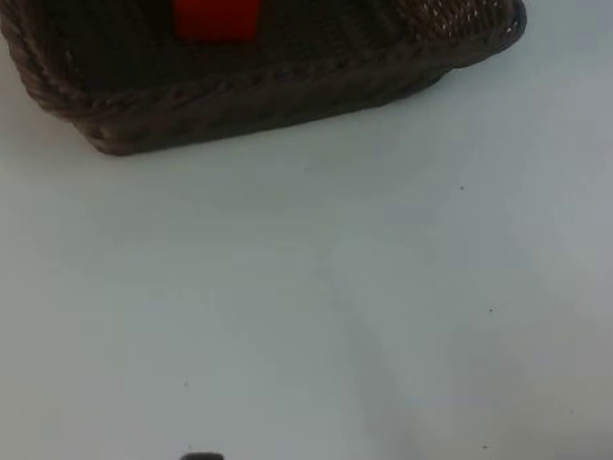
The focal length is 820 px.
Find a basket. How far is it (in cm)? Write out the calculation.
Position in the image: (272, 87)
Opposite edges: (10, 51), (500, 51)
Apparent span = 500 - 10 = 490 px
Real span: about 27.3 cm
Distance = focal length * real span / apparent span = 820 * 27.3 / 490 = 45.7 cm
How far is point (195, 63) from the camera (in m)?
0.51
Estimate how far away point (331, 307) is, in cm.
45.1
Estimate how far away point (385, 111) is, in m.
0.53
